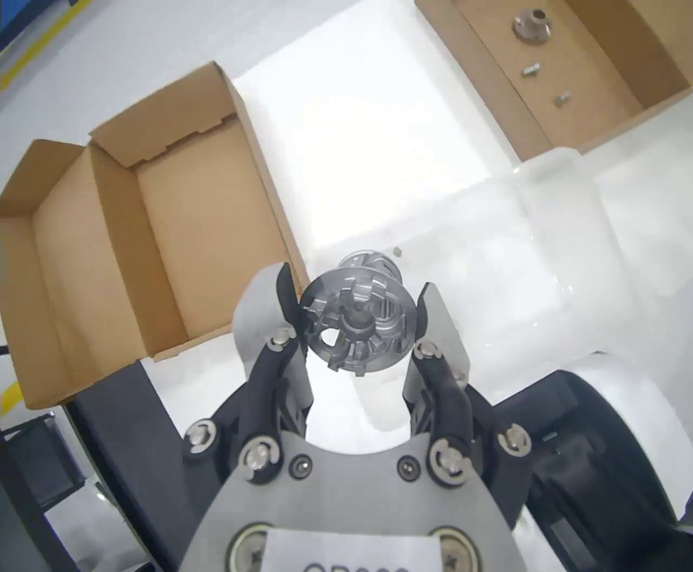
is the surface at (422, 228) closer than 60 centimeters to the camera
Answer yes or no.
yes
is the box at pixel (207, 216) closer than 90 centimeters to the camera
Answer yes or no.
yes
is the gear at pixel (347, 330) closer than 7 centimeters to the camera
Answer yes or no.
no
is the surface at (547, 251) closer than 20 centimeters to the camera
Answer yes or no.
no
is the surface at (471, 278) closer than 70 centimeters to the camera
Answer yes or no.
yes
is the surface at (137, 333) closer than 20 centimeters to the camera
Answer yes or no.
no
